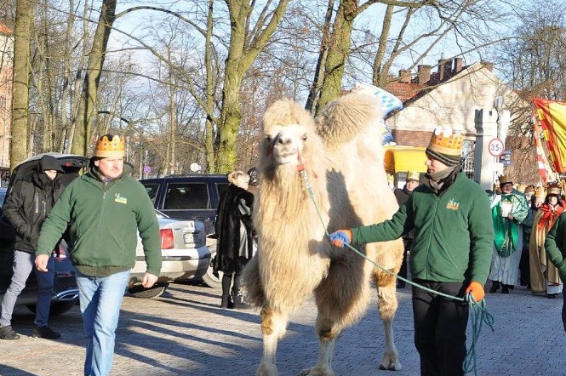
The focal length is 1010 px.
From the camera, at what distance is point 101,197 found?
25.0ft

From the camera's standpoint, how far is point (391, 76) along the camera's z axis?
2866 centimetres

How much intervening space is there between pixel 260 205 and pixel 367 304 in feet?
4.54

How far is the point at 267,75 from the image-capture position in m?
25.0

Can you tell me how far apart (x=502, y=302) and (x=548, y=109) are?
3.31m

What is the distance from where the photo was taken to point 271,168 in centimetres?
797

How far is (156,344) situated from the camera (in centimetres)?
1085

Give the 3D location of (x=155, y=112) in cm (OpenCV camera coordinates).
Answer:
(-725, -428, 5748)

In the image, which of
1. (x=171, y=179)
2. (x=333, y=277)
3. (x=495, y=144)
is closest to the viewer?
(x=333, y=277)

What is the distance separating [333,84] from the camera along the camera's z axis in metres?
23.4

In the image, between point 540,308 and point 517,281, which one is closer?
point 540,308

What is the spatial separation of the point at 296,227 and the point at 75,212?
1713 mm

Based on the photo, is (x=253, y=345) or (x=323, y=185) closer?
(x=323, y=185)

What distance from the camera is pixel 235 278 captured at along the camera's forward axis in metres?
14.0

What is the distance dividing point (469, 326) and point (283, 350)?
3.39 metres

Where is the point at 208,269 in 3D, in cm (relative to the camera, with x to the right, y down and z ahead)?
(-119, 129, 1599)

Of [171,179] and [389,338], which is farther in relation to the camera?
[171,179]

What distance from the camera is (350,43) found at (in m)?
23.9

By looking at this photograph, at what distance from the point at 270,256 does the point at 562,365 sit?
377 centimetres

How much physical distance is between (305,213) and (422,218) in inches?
44.5

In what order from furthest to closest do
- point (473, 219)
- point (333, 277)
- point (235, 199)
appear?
1. point (235, 199)
2. point (333, 277)
3. point (473, 219)

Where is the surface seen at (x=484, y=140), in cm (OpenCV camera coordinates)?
(535, -125, 2656)

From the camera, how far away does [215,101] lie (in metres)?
28.0
